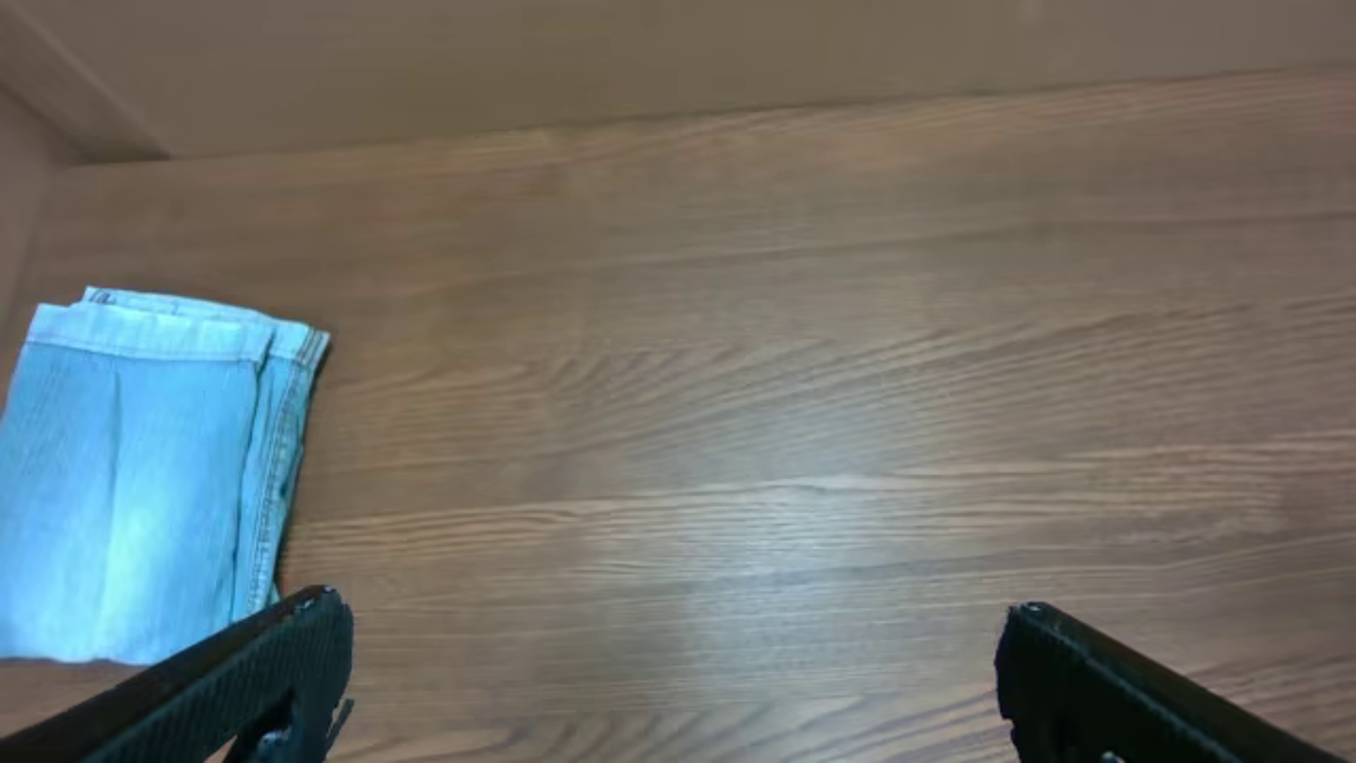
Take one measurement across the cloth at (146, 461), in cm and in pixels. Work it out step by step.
Physical size: about 27.1 cm
Edges: (106, 658), (181, 299)
Apparent size = sqrt((181 - 106)^2 + (658 - 299)^2) = 367 px
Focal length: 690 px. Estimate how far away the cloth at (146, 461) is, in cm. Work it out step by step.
Depth = focal length * physical size / apparent size = 690 * 27.1 / 367 = 51.0 cm
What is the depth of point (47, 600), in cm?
47.8
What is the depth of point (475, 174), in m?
0.666
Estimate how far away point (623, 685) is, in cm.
50.4
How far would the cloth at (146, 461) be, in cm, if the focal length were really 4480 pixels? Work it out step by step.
Depth = focal length * physical size / apparent size = 4480 * 27.1 / 367 = 330.8 cm
